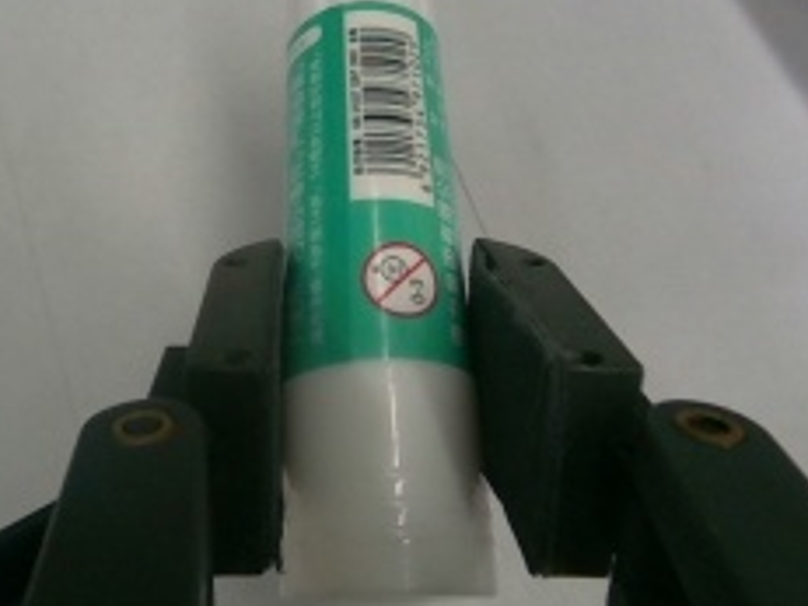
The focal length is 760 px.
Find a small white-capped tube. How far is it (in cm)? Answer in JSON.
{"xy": [351, 394], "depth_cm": 7.8}
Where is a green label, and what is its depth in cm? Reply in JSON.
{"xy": [376, 292], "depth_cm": 8.2}
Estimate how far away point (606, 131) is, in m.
0.170
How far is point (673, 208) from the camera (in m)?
0.165
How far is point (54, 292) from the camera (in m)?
0.157
